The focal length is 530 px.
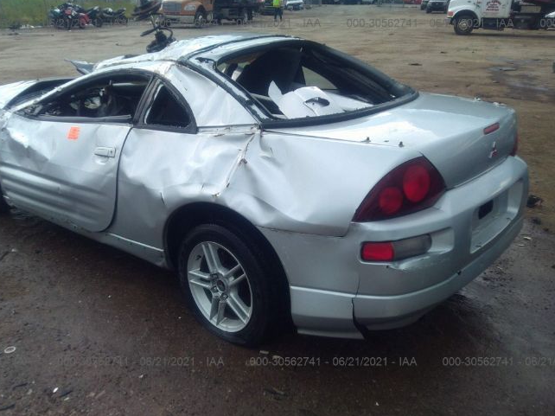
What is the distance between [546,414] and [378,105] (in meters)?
1.84

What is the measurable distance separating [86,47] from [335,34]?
10.6 m

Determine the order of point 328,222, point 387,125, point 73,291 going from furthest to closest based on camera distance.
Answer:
point 73,291
point 387,125
point 328,222

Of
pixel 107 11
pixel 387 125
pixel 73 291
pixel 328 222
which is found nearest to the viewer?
pixel 328 222

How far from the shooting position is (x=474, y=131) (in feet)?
9.10

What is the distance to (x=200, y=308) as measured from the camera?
119 inches

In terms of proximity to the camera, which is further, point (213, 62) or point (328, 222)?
point (213, 62)

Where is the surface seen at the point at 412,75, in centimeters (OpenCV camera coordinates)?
(304, -298, 1229)

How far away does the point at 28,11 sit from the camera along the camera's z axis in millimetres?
32394

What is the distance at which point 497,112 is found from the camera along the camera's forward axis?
3.19 m

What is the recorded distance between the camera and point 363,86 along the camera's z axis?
3.73 meters

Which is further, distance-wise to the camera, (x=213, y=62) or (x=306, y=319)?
(x=213, y=62)

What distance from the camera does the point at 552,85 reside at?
11.5 metres

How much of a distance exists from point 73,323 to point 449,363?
84.4 inches

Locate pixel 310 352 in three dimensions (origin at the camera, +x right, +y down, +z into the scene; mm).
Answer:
(181, 793, 2902)

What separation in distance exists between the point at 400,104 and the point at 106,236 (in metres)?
2.01

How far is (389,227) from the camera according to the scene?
91.5 inches

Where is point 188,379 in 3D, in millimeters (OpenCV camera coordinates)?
(-452, 874, 2652)

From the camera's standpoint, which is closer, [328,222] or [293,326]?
[328,222]

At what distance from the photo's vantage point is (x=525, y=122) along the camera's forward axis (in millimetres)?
8015

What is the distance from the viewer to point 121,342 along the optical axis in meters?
2.92

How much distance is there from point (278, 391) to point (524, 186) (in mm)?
1809

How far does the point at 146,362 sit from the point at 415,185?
1.64 metres
